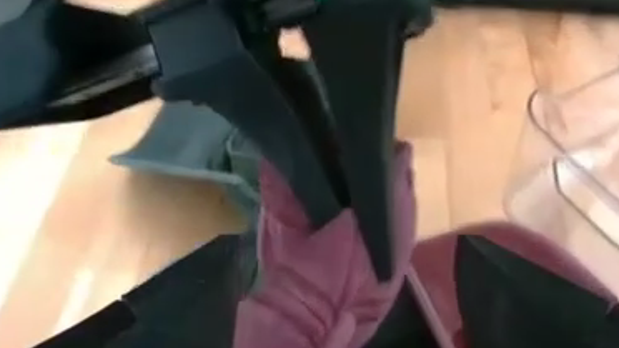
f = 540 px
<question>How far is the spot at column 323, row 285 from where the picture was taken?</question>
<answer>14.9 centimetres</answer>
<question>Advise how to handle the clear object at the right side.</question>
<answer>Grip it gently by the edge</answer>
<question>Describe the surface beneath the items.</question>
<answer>The items are on a light wooden surface.</answer>
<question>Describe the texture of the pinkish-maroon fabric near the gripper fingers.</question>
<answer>Soft, with folds and wrinkles</answer>
